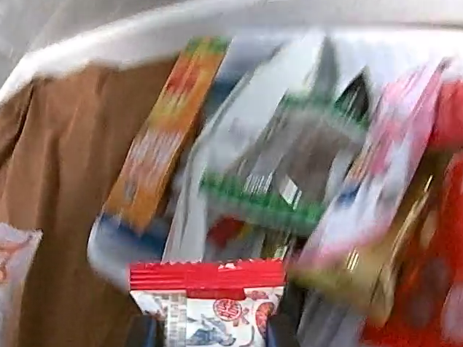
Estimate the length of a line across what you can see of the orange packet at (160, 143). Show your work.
True size ≈ 12.8 cm
Edges: (125, 223), (207, 38)
Size in the image = √((207 - 125)² + (223 - 38)²) = 202 px
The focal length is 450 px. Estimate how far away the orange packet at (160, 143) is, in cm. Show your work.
Distance = focal length · true size / size in the image = 450 · 12.8 / 202 = 28.5 cm
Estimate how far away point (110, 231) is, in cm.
30.3
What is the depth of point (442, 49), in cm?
21.0
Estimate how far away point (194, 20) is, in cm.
33.8
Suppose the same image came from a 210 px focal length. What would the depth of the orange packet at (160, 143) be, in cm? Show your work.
Distance = focal length · true size / size in the image = 210 · 12.8 / 202 = 13.3 cm
